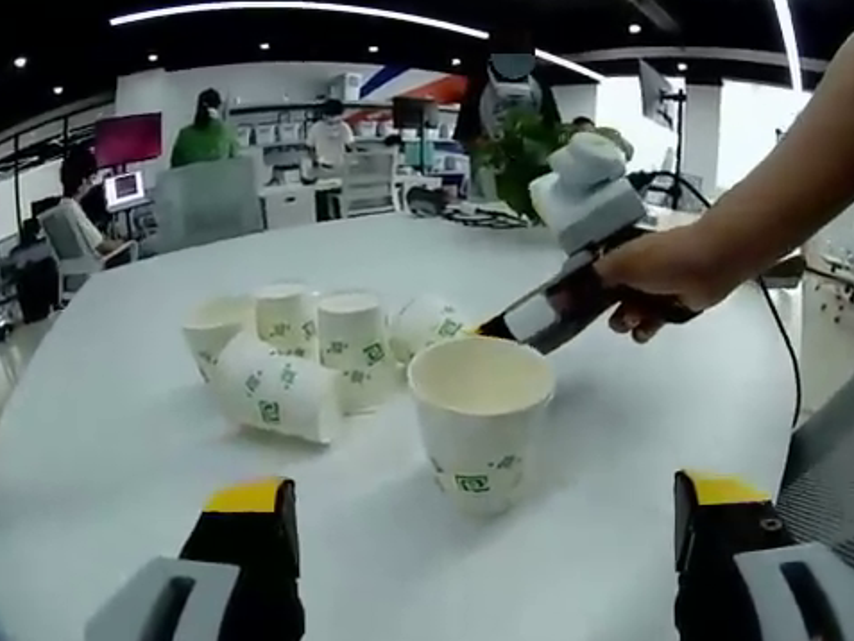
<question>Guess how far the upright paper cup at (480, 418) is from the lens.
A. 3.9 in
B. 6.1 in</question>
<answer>B</answer>
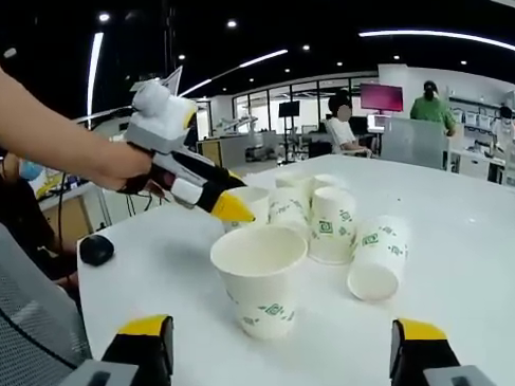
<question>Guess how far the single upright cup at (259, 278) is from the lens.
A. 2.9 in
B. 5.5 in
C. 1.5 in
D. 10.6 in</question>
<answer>B</answer>
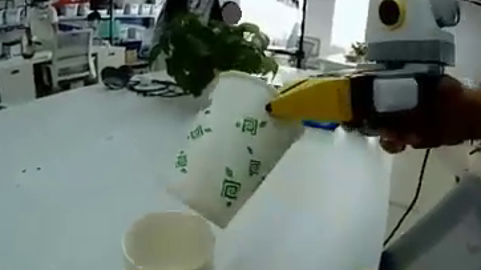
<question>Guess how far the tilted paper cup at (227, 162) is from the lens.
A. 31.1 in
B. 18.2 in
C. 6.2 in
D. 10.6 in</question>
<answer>C</answer>
